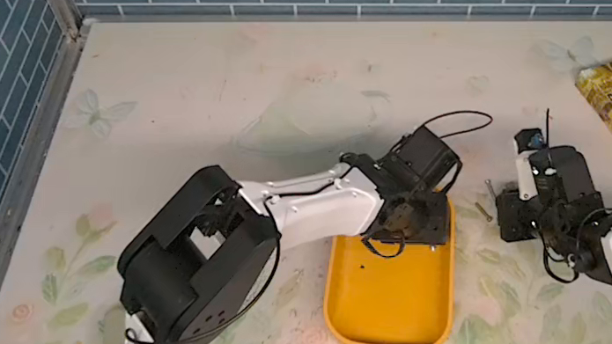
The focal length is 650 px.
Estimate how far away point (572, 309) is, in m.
0.888
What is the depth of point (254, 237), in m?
0.508
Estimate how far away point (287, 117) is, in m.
1.092
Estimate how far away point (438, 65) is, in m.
1.172
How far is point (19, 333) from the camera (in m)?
0.865
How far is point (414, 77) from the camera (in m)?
1.146
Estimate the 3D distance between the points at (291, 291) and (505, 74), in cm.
53.3
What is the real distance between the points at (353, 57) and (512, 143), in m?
0.383
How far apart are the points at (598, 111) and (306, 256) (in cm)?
54.0
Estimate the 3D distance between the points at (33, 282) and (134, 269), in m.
0.481
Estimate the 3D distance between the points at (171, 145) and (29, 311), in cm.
30.4
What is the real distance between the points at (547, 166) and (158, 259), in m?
0.451
